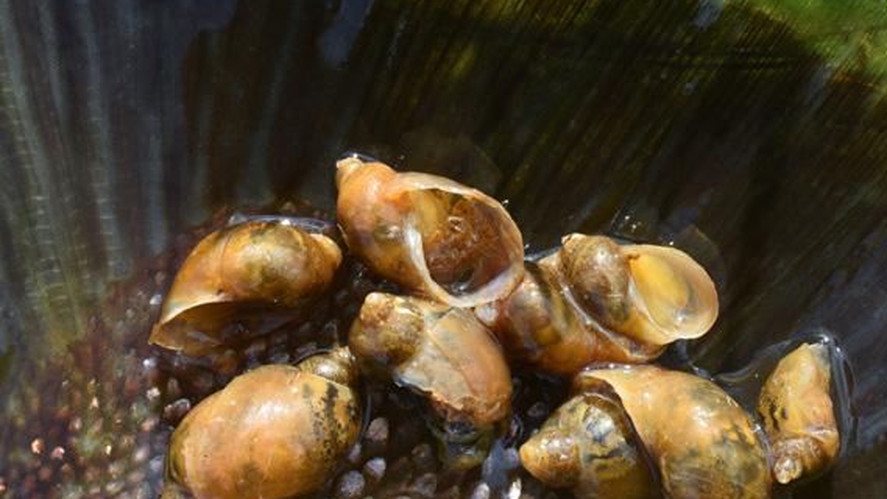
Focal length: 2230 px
Q1. Quick question, how long is the cluster of snail?
(A) 2.5 cm
(B) 4.6 cm
A1. (B)

Q2. Estimate depth: the snail shell at pixel (669, 449).
(A) 15.0 cm
(B) 26.3 cm
(C) 4.9 cm
(D) 8.5 cm
A2. (A)

